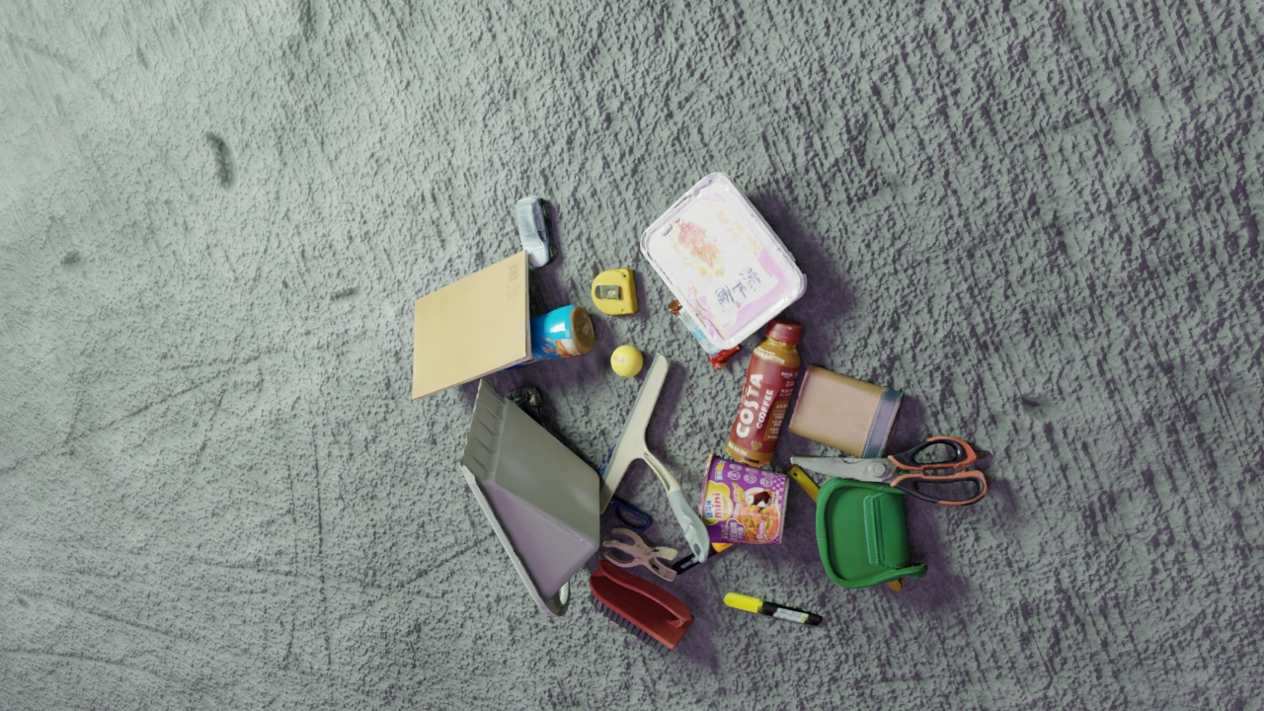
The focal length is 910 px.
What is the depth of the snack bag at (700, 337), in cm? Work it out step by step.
Opposite edges: (667, 305), (734, 354)
True size across the line of sight ≈ 10.1 cm
Size in pixels = sqrt((734 - 667)^2 + (354 - 305)^2) = 83 px
Depth = focal length * true size / size in pixels = 910 * 10.1 / 83 = 110.7 cm
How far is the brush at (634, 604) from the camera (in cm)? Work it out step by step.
Opposite edges: (588, 579), (687, 631)
True size across the line of sight ≈ 14.7 cm
Size in pixels = sqrt((687 - 588)^2 + (631 - 579)^2) = 112 px
Depth = focal length * true size / size in pixels = 910 * 14.7 / 112 = 119.4 cm
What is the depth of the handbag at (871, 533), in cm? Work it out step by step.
Opposite edges: (821, 563), (925, 564)
True size across the line of sight ≈ 11.9 cm
Size in pixels = sqrt((925 - 821)^2 + (564 - 563)^2) = 104 px
Depth = focal length * true size / size in pixels = 910 * 11.9 / 104 = 104.1 cm
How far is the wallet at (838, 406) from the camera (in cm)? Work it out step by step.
Opposite edges: (796, 398), (892, 428)
True size across the line of sight ≈ 11.7 cm
Size in pixels = sqrt((892 - 796)^2 + (428 - 398)^2) = 101 px
Depth = focal length * true size / size in pixels = 910 * 11.7 / 101 = 105.4 cm
